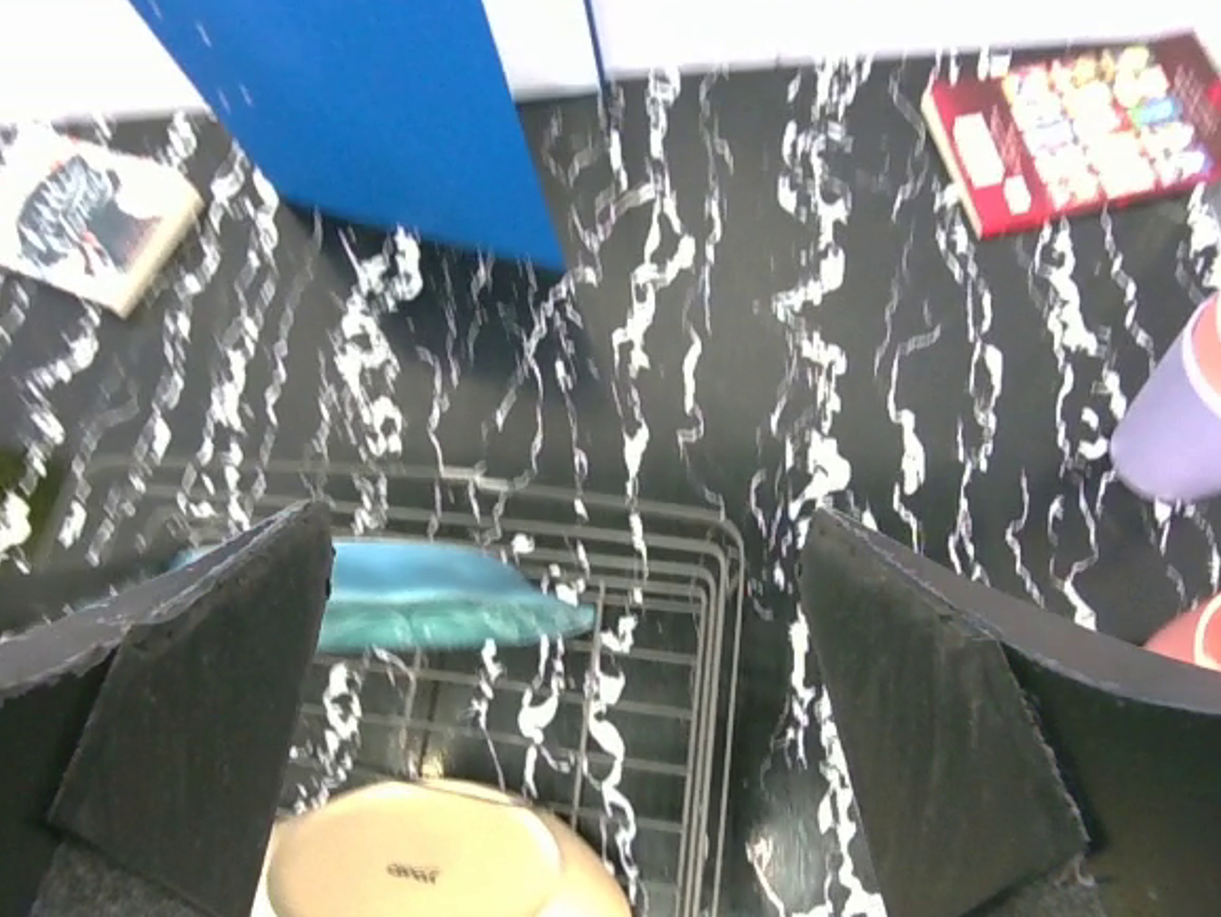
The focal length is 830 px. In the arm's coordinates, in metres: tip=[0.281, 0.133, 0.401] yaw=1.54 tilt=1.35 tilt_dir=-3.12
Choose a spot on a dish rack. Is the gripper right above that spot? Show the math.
Dish rack: at (607, 725)
Going straight down, the gripper lands at: (700, 742)
Offset right in the picture ≈ -0.055 m
Offset up in the picture ≈ 0.011 m
Picture right, in the arm's axes = (cos(yaw), sin(yaw)) = (cos(1.54), sin(1.54)) = (0.031, 1.000)
Picture up, in the arm's axes = (-sin(yaw), cos(yaw)) = (-1.000, 0.031)
Move = offset right · picture right + offset up · picture up = -0.055 · (0.031, 1.000) + 0.011 · (-1.000, 0.031) = (-0.013, -0.055) m
New position = tip + move = (0.281, 0.133) + (-0.013, -0.055) = (0.268, 0.078) m
Length of the move = √((-0.013)² + (-0.055)²) = 0.057 m
Lined up (within 0.02 m)? 0.057 ≥ 0.02, so no
